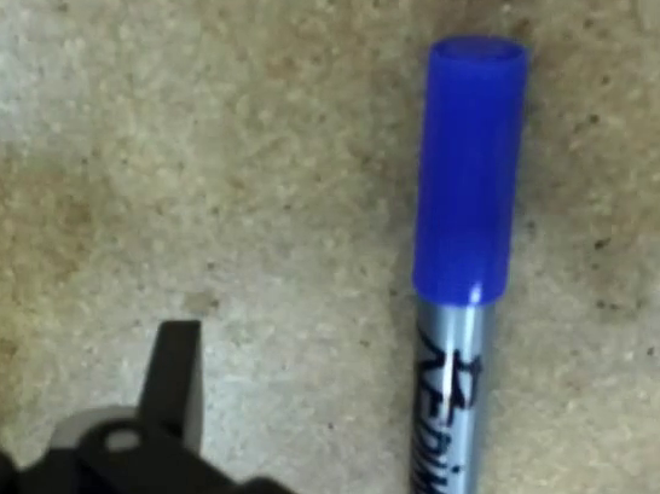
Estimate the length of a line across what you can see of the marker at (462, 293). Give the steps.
Physical size: about 1.5 cm
Edge pixels: (416, 290), (498, 297)
Size in the image = sqrt((498 - 416)^2 + (297 - 290)^2) = 82 px
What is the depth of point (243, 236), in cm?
17.8
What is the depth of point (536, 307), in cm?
17.9
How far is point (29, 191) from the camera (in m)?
0.18
